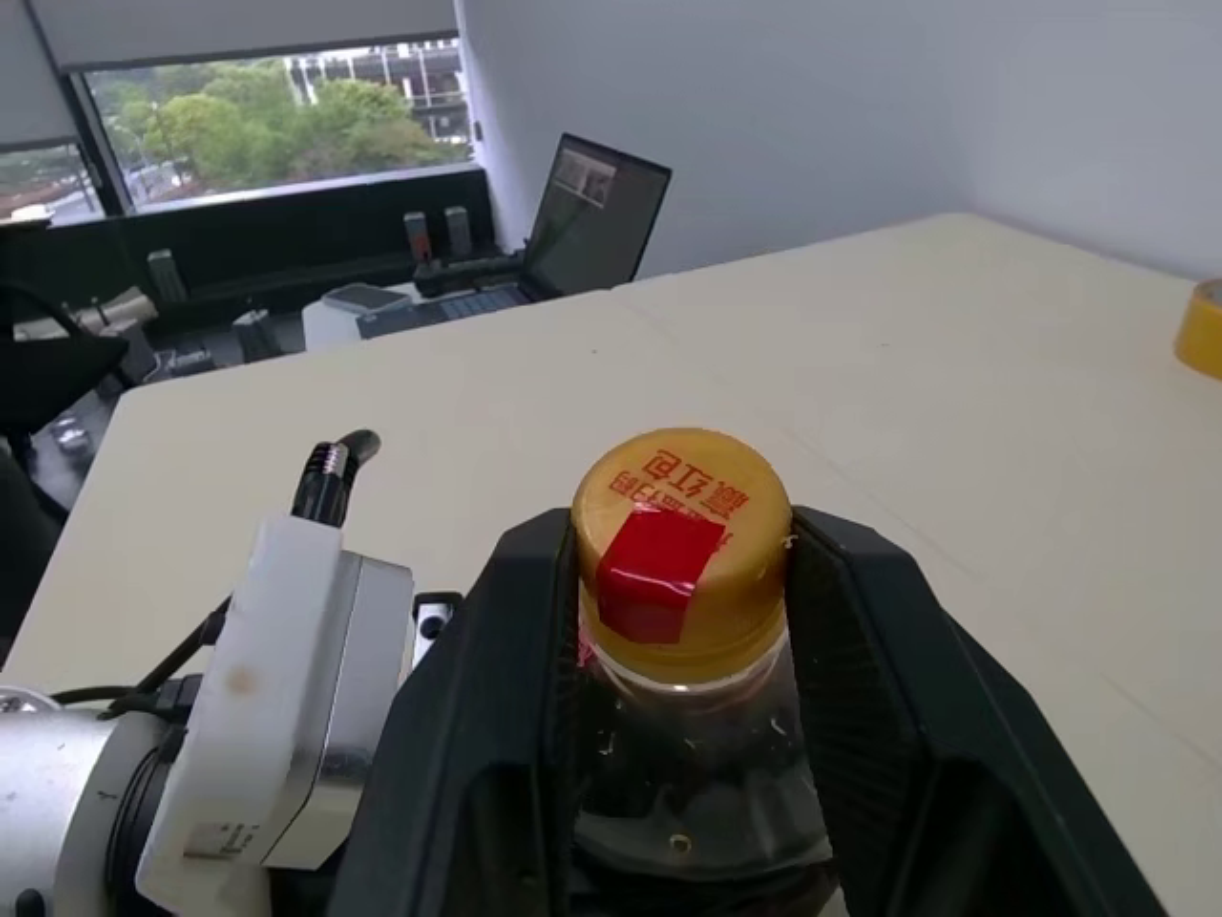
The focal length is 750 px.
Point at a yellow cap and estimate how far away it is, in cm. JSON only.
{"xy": [682, 528], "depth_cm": 8.9}
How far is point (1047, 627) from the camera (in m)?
0.28
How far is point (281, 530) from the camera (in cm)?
11.8
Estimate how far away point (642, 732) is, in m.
0.11
